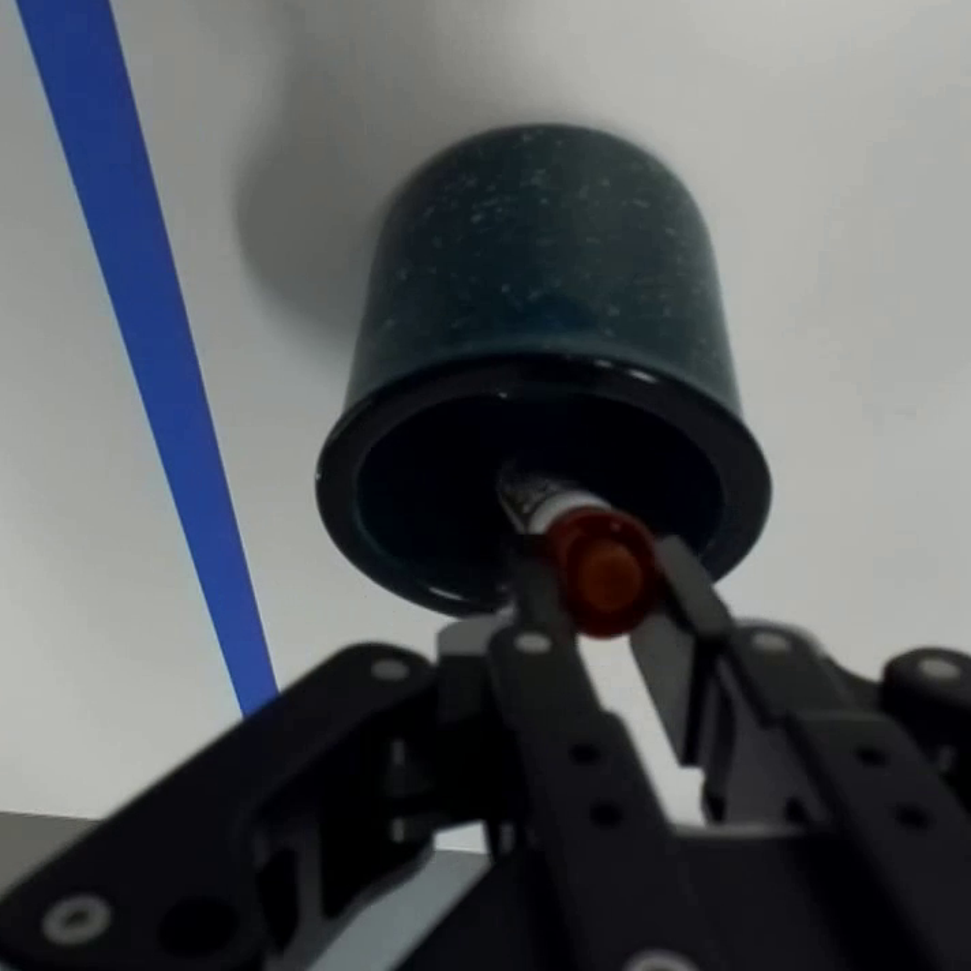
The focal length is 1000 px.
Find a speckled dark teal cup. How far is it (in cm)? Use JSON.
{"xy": [540, 338], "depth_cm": 20.0}
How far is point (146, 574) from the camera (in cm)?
43.6
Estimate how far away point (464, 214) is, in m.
0.239
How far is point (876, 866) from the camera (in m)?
0.081
